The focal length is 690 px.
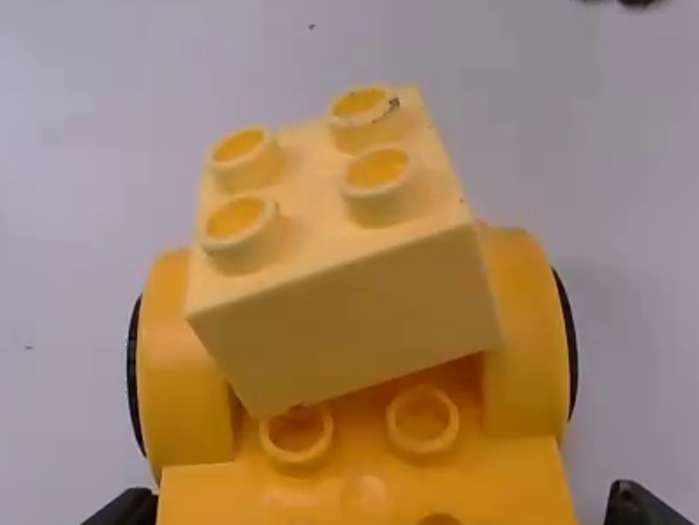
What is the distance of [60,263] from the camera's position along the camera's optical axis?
0.14m

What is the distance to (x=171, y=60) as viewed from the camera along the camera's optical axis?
18.9cm

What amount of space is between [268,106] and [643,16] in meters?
0.11

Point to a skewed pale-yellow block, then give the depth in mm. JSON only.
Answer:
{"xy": [349, 300], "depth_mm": 76}

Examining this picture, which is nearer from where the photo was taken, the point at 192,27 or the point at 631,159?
the point at 631,159

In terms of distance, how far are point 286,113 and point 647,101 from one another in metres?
0.09

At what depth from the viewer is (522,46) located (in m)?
0.18

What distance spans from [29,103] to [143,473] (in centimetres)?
11.2

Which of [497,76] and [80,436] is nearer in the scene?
[80,436]

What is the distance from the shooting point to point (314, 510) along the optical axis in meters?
0.08

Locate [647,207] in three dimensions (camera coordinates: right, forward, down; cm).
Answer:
(6.3, 14.3, -1.2)

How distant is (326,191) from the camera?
0.08 meters

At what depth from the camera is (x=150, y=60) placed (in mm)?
189

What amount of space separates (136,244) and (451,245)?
0.09 m

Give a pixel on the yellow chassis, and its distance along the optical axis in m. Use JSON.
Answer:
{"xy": [363, 502], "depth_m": 0.084}

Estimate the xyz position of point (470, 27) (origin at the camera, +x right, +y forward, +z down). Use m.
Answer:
(0.034, 0.190, -0.065)

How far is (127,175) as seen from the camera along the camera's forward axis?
6.26 inches

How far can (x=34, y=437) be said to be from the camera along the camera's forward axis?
0.385ft

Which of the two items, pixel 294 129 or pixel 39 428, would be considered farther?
pixel 39 428
